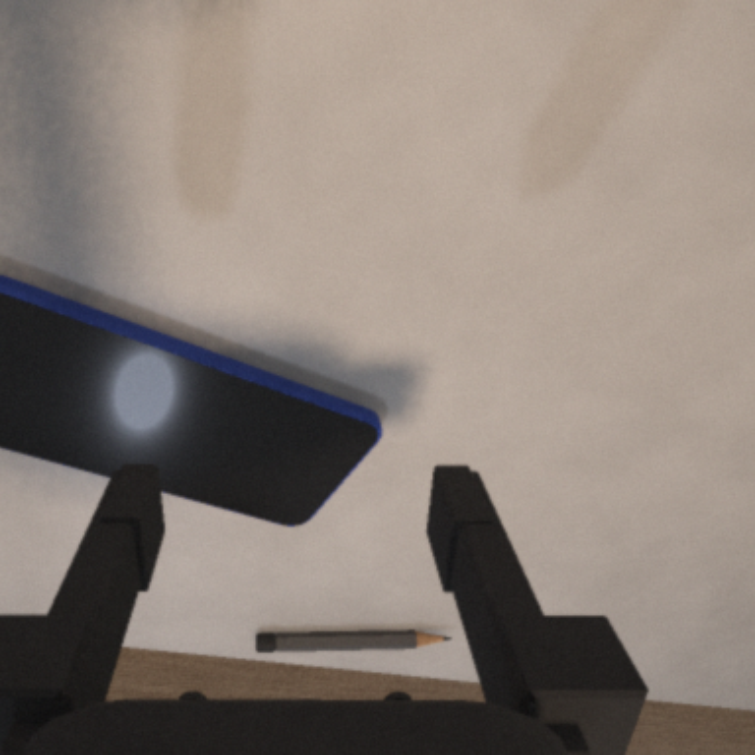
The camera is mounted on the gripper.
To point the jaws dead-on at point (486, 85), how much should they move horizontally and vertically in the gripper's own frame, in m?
right: 0.053 m, up: 0.108 m

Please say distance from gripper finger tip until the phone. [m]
0.081 m

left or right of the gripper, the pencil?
right

